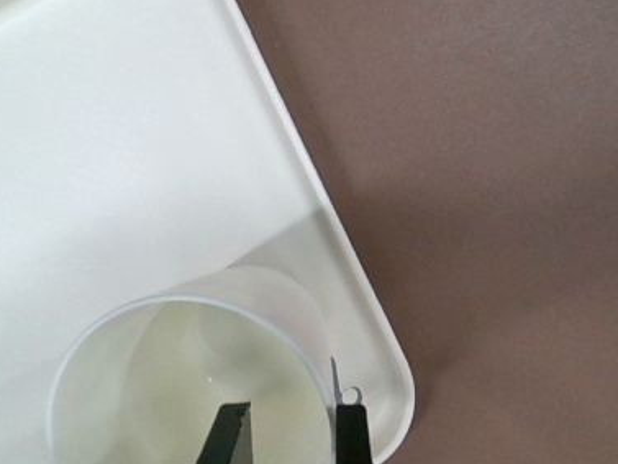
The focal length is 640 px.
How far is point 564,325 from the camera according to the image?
0.235 m

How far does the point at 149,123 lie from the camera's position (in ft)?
0.778

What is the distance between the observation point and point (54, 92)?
0.240 meters

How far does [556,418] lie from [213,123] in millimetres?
171

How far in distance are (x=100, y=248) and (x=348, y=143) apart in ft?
0.340

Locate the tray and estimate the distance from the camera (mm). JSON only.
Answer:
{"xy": [295, 187], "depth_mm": 234}

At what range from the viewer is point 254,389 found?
242mm

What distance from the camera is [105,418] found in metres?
0.190

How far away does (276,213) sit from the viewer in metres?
0.237

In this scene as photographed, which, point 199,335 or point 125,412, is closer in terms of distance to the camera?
point 125,412

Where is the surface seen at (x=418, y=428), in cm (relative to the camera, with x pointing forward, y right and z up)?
(24.9, 4.3, -7.7)

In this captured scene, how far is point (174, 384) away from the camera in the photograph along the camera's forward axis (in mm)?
229

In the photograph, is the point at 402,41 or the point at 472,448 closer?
the point at 402,41

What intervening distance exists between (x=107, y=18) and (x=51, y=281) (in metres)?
0.103

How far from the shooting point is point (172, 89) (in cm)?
23.4

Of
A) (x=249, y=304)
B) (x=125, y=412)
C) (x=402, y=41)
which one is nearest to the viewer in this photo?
(x=249, y=304)

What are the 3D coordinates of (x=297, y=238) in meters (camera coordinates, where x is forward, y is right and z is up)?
(0.237, -0.004, -0.002)

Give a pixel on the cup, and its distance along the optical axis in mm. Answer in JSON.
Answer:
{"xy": [181, 425], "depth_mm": 222}
